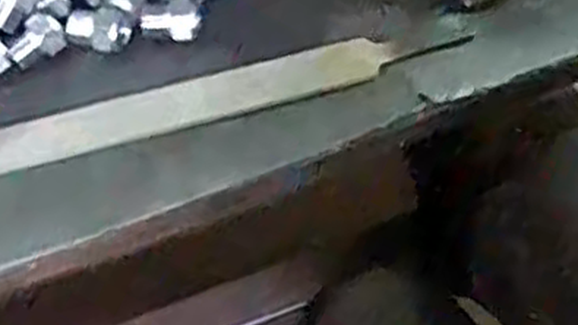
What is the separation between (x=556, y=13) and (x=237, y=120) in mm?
179

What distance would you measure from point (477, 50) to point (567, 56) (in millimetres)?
48

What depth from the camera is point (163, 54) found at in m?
0.48

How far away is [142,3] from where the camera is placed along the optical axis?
46.9 cm

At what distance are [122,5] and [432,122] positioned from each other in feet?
0.55

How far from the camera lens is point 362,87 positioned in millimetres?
455

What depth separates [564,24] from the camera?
480mm

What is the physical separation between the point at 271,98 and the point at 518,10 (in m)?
0.14

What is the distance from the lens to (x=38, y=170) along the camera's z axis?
453 millimetres

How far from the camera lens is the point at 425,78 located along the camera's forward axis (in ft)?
1.50

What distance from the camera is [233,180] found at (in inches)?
17.75

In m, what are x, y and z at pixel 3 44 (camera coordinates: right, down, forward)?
(-0.143, -0.059, 0.457)

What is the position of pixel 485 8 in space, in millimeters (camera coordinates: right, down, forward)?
(103, -81, 477)

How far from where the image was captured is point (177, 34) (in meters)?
0.46

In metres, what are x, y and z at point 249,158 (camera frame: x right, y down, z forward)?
(-0.020, -0.002, 0.450)

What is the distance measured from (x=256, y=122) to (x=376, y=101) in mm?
61

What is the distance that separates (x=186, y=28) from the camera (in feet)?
1.52
